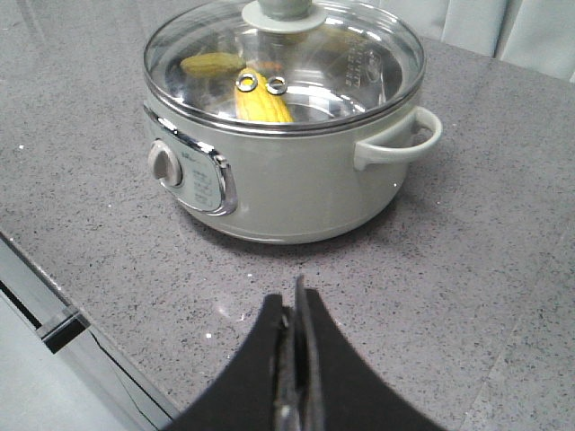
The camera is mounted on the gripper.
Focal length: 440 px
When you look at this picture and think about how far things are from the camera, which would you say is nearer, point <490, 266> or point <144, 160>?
Point <490, 266>.
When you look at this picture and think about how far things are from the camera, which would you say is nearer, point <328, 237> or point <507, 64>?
Point <328, 237>.
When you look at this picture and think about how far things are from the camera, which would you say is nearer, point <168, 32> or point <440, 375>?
Point <440, 375>.
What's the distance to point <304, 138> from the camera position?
Roughly 11.9 inches.
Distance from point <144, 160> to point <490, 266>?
Roughly 14.5 inches.
